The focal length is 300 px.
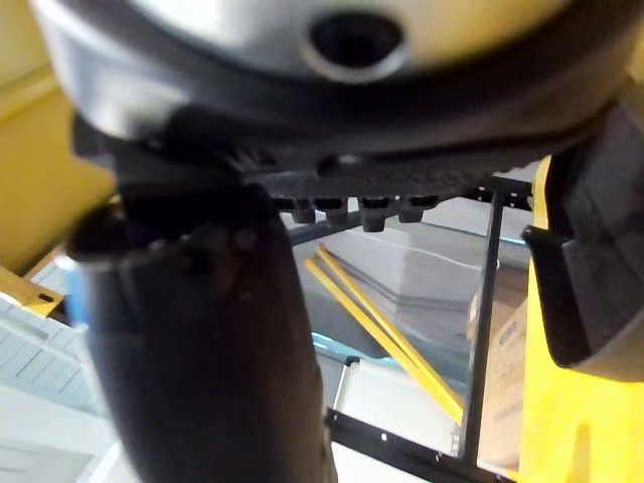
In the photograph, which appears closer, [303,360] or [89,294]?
[89,294]

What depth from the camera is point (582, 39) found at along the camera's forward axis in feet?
0.158

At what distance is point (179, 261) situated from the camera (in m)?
0.048

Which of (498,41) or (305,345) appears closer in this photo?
(498,41)

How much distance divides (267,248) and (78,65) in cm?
4.4

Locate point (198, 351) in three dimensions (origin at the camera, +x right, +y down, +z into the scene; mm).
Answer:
(-22, 18, 52)

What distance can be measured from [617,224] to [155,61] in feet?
0.567

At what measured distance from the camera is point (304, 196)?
7.1 cm

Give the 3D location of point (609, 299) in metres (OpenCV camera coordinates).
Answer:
(0.120, 0.023, 0.129)

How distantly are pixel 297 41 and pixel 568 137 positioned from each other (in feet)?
0.177

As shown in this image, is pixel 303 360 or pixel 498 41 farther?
pixel 303 360

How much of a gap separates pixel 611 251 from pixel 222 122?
16.6 cm

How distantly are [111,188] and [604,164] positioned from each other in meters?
0.622

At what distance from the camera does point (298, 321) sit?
0.065 meters

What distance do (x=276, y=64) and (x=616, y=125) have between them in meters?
0.149

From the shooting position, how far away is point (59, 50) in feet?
0.171

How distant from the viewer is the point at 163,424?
0.177 ft

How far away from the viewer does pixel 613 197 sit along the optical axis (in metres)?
0.131

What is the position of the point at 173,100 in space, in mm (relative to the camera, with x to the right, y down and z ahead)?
(-25, -24, 50)

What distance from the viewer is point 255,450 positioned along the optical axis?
6.1 centimetres

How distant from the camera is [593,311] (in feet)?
0.447
